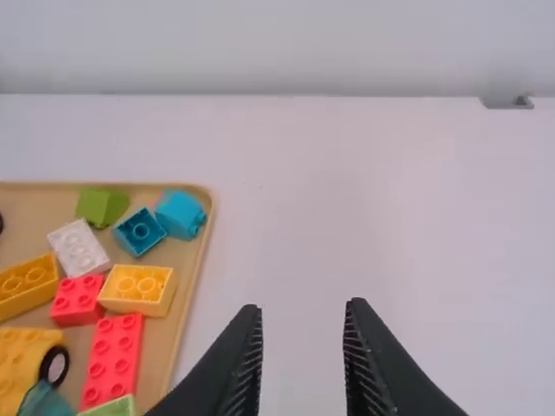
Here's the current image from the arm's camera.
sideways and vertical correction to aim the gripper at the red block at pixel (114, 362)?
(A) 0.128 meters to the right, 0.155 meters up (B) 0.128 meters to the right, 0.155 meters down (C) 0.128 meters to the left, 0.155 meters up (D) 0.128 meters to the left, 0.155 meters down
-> D
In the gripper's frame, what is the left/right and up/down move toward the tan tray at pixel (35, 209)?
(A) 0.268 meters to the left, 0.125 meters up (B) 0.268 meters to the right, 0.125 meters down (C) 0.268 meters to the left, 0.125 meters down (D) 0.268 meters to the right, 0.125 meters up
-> C
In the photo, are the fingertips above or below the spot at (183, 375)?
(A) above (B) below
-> A
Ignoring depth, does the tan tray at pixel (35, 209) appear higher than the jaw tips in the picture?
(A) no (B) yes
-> B
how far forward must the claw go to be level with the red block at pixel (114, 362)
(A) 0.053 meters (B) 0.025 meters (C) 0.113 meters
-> C
